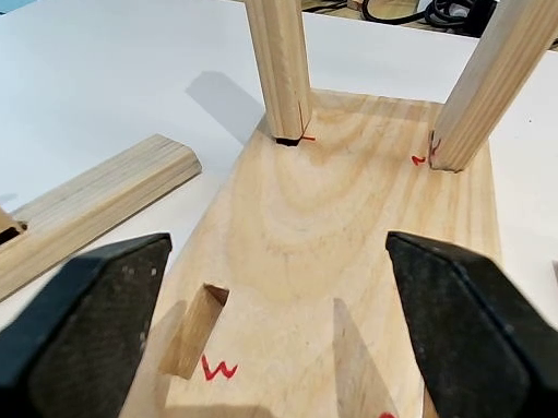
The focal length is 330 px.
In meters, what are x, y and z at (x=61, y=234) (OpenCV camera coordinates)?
(-0.110, 0.013, 0.168)

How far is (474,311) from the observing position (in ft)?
0.200

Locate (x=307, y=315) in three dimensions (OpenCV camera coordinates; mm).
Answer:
(11, 41, 126)

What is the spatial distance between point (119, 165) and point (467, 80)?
0.635 feet

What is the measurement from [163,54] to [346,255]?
306mm

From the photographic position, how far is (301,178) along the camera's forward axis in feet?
0.583

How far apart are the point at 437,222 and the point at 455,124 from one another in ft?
0.161

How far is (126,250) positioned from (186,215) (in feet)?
0.396

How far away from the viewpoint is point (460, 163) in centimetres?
17.3

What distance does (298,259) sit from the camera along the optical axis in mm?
144

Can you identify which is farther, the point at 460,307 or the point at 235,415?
the point at 235,415

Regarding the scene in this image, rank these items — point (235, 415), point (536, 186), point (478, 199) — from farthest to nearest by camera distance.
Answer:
point (536, 186), point (478, 199), point (235, 415)

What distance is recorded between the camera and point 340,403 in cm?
10.7

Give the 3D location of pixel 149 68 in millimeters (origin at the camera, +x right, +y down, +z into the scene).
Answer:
(-124, -135, 323)

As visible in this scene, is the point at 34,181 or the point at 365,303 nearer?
the point at 365,303

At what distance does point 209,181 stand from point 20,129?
17.3 cm

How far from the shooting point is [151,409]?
0.107 meters

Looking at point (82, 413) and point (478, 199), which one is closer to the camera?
point (82, 413)

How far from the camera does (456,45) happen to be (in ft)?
1.079

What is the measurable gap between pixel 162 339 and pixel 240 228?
0.191 feet

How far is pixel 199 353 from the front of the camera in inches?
5.07

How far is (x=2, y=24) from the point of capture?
16.53 inches

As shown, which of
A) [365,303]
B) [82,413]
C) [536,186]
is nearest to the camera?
[82,413]
